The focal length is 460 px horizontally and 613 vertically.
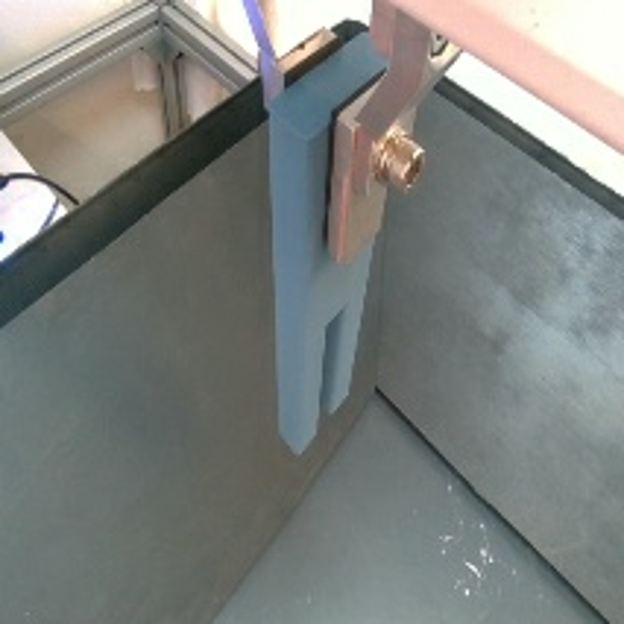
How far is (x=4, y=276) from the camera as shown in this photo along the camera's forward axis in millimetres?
286

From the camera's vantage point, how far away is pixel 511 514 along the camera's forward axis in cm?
38.3

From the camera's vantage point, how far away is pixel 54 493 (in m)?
0.262

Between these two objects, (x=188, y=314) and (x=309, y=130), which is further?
(x=188, y=314)

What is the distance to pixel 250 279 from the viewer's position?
33.9 centimetres

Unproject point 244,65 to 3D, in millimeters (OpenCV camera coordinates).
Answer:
(-104, -283, 694)

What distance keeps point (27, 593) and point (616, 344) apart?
16.58 inches

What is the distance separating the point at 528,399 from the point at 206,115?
12.48 inches

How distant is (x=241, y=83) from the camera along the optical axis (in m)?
0.687

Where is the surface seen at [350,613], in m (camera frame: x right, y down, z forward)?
(0.029, 0.172, 0.351)

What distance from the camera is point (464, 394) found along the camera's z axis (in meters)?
0.399

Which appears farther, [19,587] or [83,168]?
[83,168]

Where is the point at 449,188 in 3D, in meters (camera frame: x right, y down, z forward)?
(0.122, -0.082, 0.408)

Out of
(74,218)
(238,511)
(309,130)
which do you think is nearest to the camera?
(309,130)

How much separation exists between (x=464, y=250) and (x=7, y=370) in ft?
1.130

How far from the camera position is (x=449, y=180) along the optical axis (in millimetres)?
409

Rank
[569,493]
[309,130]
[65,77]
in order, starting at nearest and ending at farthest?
[309,130], [569,493], [65,77]

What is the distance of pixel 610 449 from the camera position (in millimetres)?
358

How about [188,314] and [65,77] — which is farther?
[65,77]

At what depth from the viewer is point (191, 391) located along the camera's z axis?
12.33 inches

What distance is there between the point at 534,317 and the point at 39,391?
0.361 m

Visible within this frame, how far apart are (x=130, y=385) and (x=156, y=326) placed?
32 mm

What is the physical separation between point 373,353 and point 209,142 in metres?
0.201
